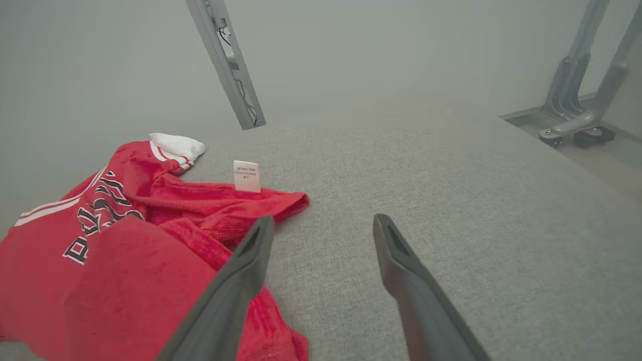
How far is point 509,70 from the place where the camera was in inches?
27.89

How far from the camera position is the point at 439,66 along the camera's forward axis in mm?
664

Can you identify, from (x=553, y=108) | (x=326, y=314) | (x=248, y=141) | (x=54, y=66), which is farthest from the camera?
(x=553, y=108)

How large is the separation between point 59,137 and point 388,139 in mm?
768

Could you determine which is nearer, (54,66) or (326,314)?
(326,314)

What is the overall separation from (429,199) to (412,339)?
0.575 feet

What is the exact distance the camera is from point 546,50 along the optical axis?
2.250 feet

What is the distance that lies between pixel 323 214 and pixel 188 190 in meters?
0.146

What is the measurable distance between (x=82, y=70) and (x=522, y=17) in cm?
107.0

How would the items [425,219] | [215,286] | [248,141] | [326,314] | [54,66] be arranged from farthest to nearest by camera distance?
[54,66]
[248,141]
[425,219]
[326,314]
[215,286]

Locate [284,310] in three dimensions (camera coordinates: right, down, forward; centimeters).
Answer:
(-2.4, 8.8, 16.5)

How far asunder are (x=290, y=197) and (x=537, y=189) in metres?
0.222

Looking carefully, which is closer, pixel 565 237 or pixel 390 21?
pixel 565 237

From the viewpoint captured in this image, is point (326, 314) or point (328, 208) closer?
point (326, 314)

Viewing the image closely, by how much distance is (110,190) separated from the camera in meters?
0.262

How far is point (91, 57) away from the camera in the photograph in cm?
49.7

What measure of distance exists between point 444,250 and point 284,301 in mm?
124

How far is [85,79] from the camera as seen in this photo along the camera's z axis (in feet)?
1.697

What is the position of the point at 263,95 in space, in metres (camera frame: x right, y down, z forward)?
(-0.144, -0.217, 0.633)

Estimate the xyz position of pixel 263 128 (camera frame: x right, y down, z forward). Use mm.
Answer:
(-94, -86, 411)

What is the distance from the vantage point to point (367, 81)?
0.658m

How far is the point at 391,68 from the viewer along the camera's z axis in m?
0.647

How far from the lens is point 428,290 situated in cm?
6.8
